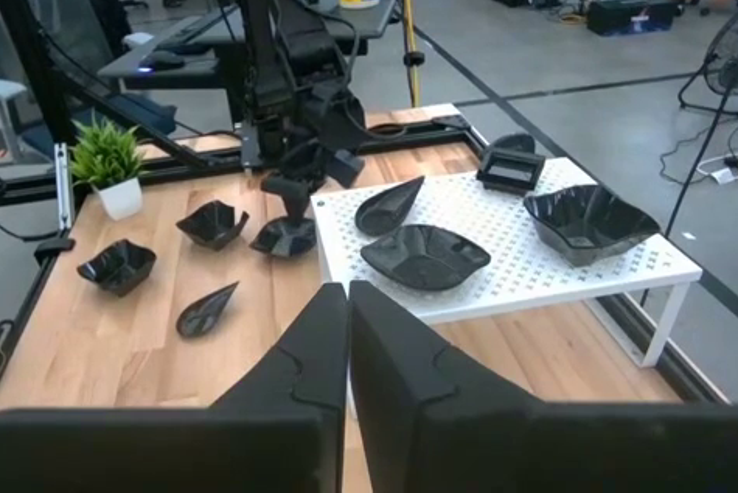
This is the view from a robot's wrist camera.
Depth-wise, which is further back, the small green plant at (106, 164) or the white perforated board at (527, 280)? The small green plant
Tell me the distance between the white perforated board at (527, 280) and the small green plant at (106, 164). 62.4 centimeters
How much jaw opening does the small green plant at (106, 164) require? 10.4 centimeters
